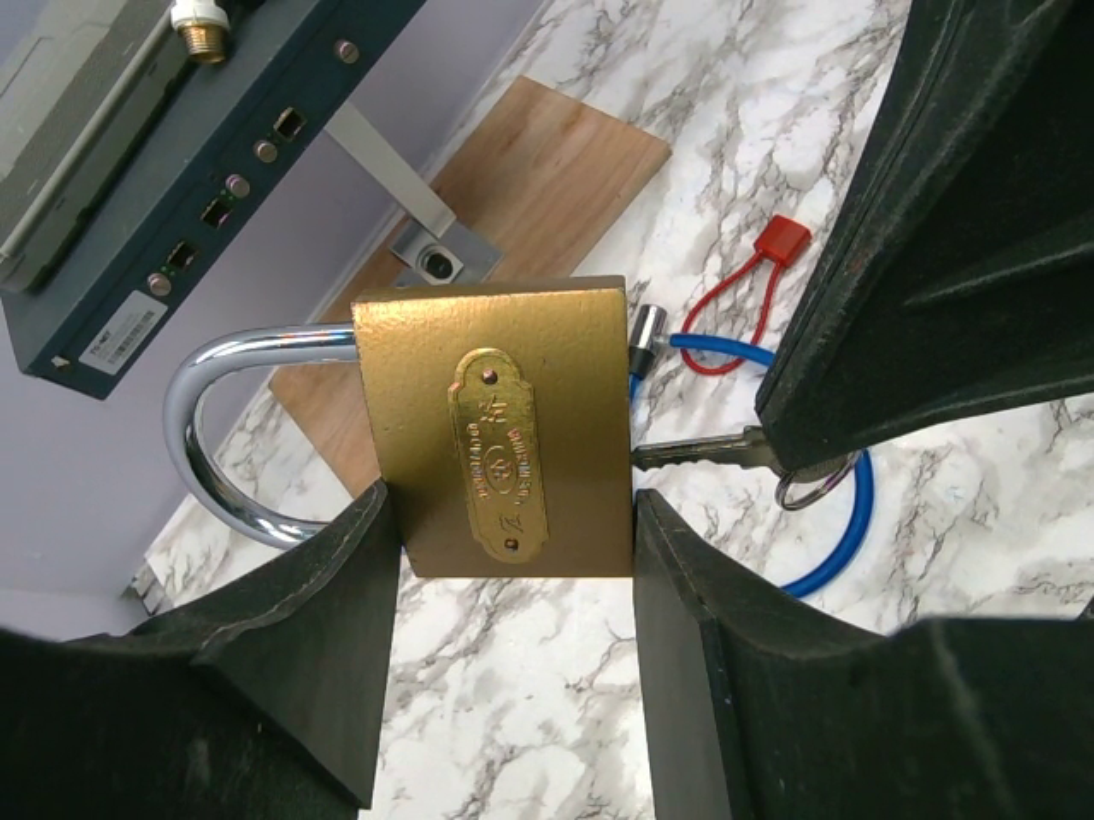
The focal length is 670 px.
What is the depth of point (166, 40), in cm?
36.4
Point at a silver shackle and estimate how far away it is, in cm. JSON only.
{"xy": [317, 342], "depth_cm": 12.7}
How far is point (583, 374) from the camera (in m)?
0.122
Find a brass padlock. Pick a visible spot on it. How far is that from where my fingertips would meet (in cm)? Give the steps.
Where the fingertips would meet: at (522, 502), depth ≈ 14.9 cm
Brass padlock: at (496, 383), depth ≈ 12.3 cm
Forward = object depth − fingertip depth = 12.3 − 14.9 = -2.6 cm
Right of the fingertips ≈ -0.4 cm
Down from the fingertips ≈ -2.5 cm
Distance = √(forward² + right² + down²) = √((-2.6)² + (-0.4)² + (-2.5)²) = 3.6 cm
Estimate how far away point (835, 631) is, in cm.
7.1
